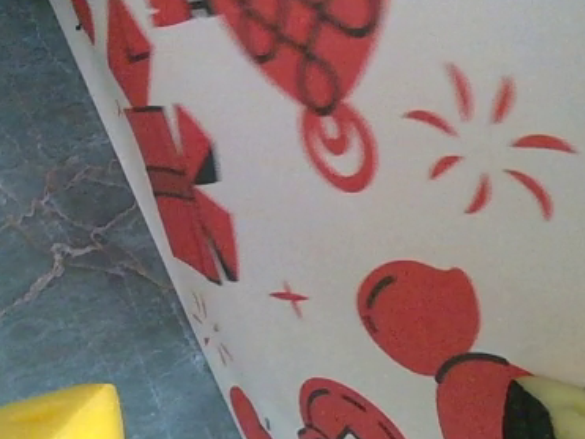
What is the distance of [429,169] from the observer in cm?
9.8

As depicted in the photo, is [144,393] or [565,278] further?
[144,393]

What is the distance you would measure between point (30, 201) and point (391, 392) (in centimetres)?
11.9

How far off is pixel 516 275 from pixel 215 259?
10.0 cm

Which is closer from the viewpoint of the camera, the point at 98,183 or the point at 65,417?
the point at 65,417

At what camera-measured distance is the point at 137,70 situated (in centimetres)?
16.8

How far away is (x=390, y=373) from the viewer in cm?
12.8

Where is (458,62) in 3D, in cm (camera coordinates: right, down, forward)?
(2.3, -2.2, 8.5)

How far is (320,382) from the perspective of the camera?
0.15 meters

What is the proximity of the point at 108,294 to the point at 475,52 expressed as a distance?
140 mm

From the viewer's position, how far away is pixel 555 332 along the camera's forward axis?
0.294 ft

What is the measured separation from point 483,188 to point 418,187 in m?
0.01

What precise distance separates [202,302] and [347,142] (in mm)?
90

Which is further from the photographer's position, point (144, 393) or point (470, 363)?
point (144, 393)

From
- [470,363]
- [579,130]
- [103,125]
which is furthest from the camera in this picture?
[103,125]

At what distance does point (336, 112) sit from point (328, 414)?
81 millimetres

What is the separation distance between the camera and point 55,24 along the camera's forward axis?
0.20 meters

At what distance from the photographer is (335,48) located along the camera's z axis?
103mm

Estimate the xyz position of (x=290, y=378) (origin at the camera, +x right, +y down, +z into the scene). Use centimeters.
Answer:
(0.0, 4.1, 16.4)

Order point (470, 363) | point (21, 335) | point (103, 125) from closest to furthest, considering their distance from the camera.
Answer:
point (470, 363), point (21, 335), point (103, 125)

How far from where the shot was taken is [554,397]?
0.08m

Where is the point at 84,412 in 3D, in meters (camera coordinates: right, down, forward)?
(-0.028, 0.026, 0.084)

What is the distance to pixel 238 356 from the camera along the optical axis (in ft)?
0.61
